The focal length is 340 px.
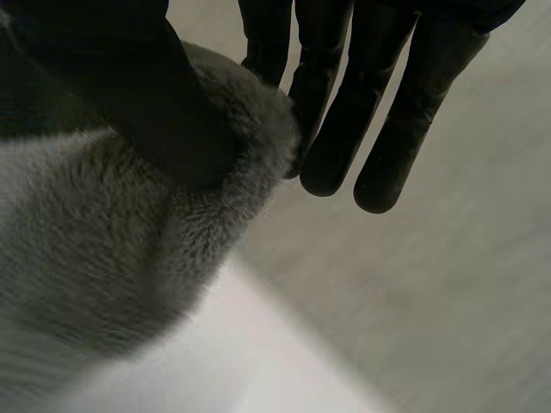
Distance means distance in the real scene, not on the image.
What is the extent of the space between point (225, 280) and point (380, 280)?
274 mm

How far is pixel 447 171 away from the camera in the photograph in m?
0.566

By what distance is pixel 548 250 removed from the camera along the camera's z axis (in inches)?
20.46

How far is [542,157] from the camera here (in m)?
0.520

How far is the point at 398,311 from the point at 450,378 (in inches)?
5.40

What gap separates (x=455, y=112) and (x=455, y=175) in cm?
10.4

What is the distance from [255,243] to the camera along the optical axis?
2.248 feet

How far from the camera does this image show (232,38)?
690 millimetres

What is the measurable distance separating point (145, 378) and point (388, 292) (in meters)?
0.415

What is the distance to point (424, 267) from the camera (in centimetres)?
58.3

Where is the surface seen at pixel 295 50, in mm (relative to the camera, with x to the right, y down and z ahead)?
(45, -294, 649)

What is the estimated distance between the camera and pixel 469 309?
0.560m

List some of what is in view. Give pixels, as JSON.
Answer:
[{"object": "towel", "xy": [103, 240]}]

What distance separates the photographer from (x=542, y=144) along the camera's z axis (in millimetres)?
519

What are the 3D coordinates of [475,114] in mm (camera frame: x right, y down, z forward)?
(332, -145, 550)
